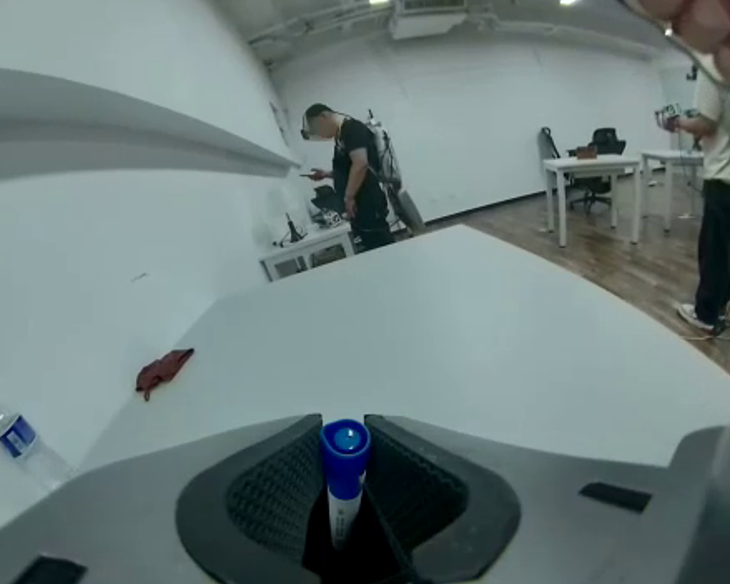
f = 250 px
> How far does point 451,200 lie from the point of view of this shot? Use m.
3.77 m
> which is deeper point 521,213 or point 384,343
Point 521,213
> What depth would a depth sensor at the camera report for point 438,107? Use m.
3.20 m
